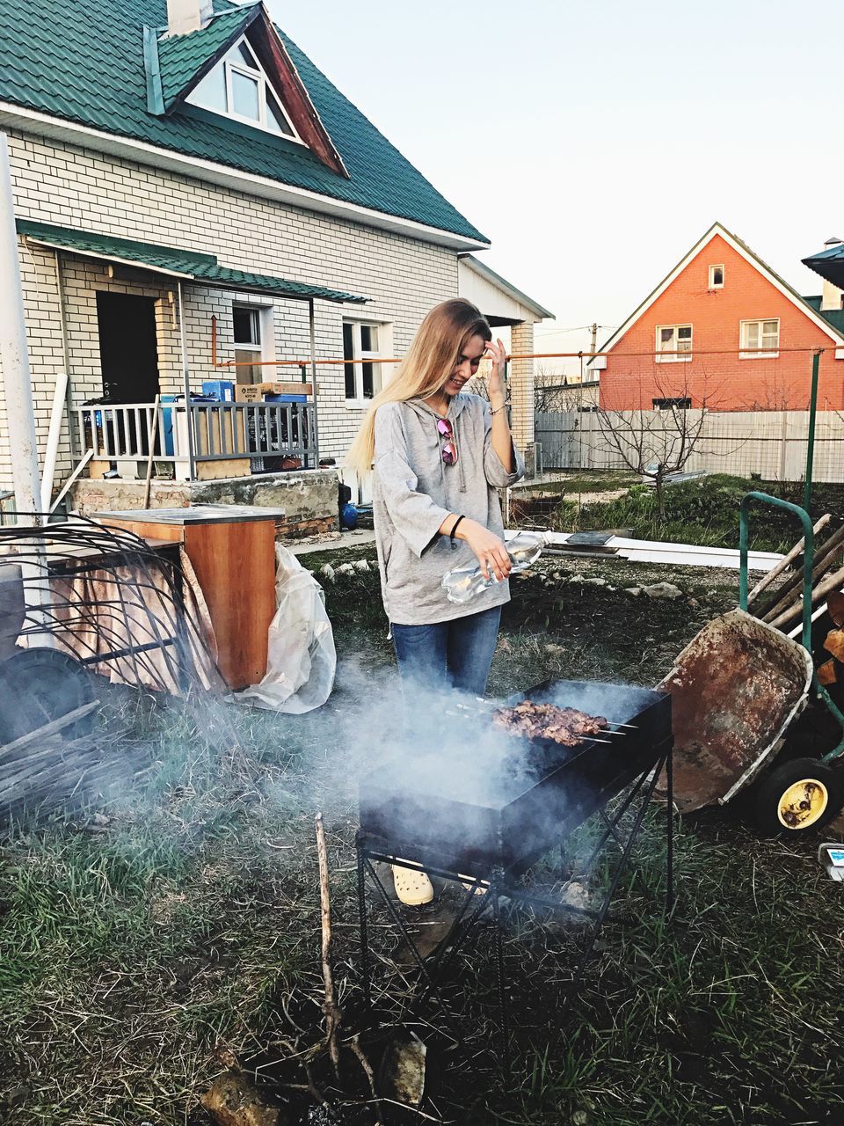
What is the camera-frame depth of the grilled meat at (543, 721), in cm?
257.8
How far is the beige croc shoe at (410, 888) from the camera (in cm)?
302.0
